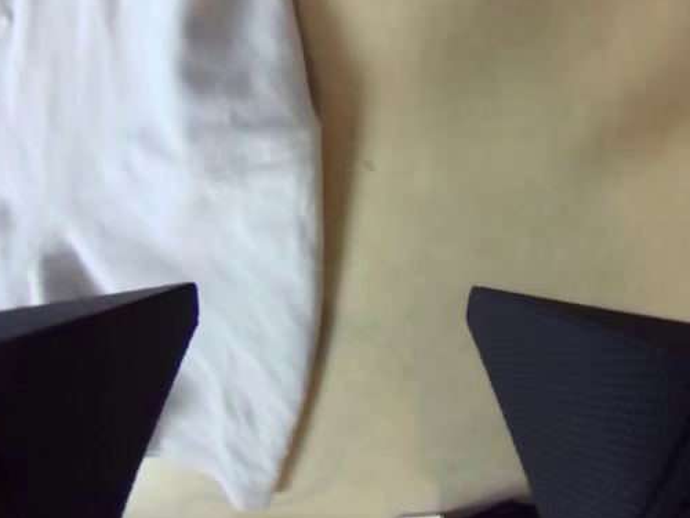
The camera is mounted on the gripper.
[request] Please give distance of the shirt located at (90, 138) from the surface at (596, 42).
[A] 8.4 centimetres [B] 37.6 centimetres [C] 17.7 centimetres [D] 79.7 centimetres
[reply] C
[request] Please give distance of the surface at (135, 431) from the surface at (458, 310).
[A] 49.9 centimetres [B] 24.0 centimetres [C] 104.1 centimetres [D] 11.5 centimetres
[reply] D
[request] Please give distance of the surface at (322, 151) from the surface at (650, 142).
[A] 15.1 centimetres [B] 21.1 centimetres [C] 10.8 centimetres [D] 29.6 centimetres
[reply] C
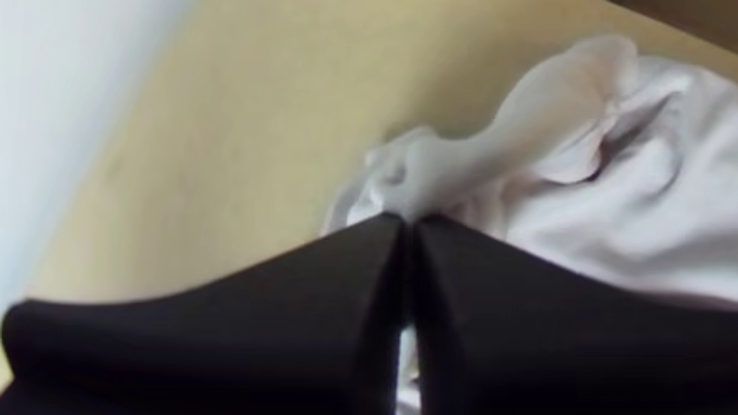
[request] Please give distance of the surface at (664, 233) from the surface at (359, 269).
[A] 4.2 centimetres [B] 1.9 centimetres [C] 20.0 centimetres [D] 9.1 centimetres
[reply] C
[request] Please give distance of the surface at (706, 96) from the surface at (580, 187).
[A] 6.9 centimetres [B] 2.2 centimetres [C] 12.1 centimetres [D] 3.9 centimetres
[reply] A
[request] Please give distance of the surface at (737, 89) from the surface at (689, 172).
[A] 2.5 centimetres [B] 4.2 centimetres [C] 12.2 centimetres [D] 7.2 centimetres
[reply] B
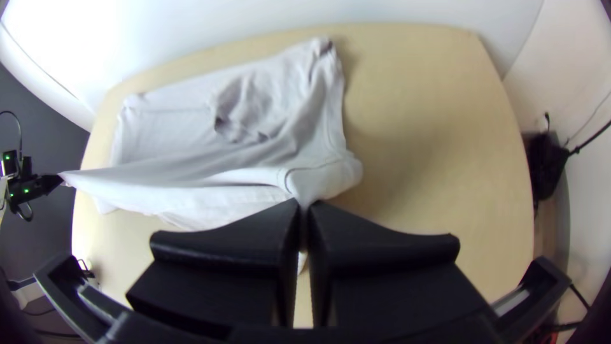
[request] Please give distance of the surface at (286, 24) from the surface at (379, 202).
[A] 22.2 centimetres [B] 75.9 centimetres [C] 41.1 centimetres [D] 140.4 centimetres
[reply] C
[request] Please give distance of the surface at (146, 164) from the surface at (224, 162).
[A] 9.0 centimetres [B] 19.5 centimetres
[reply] B
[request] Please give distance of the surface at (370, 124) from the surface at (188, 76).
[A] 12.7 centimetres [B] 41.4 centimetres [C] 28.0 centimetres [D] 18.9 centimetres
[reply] B
